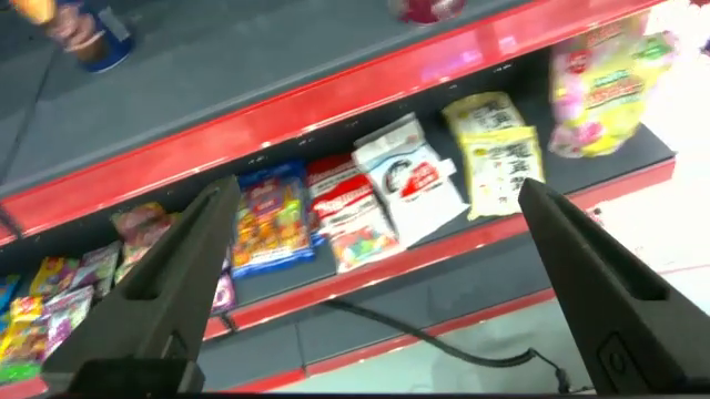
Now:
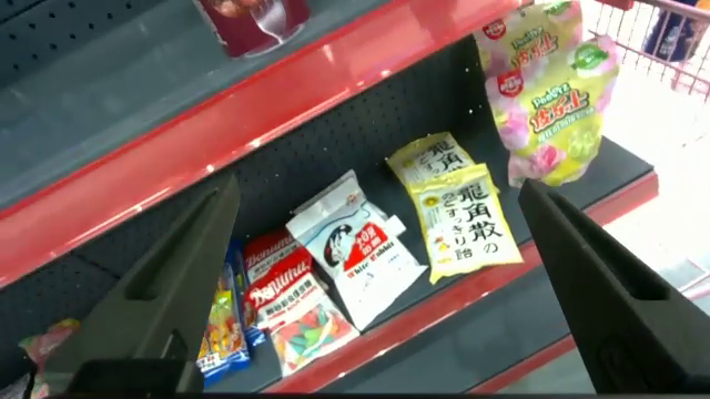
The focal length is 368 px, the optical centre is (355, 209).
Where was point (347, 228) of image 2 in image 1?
[405, 163]
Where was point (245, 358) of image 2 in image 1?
[311, 254]
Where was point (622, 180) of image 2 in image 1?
[647, 161]
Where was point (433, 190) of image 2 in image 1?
[482, 142]
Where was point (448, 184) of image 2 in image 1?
[497, 140]
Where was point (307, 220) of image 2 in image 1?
[370, 151]
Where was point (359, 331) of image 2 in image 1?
[406, 247]
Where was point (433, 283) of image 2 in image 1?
[471, 219]
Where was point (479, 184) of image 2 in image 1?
[525, 144]
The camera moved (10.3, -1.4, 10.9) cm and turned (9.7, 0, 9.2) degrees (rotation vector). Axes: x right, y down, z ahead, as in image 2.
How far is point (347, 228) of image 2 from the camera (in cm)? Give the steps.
In image 1: (405, 163)
Lens distortion: small
With the camera's turn undone = (405, 163) rotated by (-9.7, 0, -9.2) degrees = (402, 218)
Shift in x = 402 − 347 = 55 px
Pixels from centre = 402 − 355 = 47 px
Depth = (focal length × move right − pixels from centre × move ahead) ÷ shift = (368 × 10.3 − 47 × 10.9) ÷ 55 = (3790.4 − 512.3) ÷ 55 = 3278.1 ÷ 55 = 59.6 cm
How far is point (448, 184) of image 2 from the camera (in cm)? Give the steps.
In image 1: (497, 140)
Lens distortion: small
With the camera's turn undone = (497, 140) rotated by (-9.7, 0, -9.2) degrees = (486, 182)
Shift in x = 486 − 448 = 38 px
Pixels from centre = 486 − 355 = 131 px
Depth = (focal length × move right − pixels from centre × move ahead) ÷ shift = (368 × 10.3 − 131 × 10.9) ÷ 38 = (3790.4 − 1427.9) ÷ 38 = 2362.5 ÷ 38 = 62.2 cm
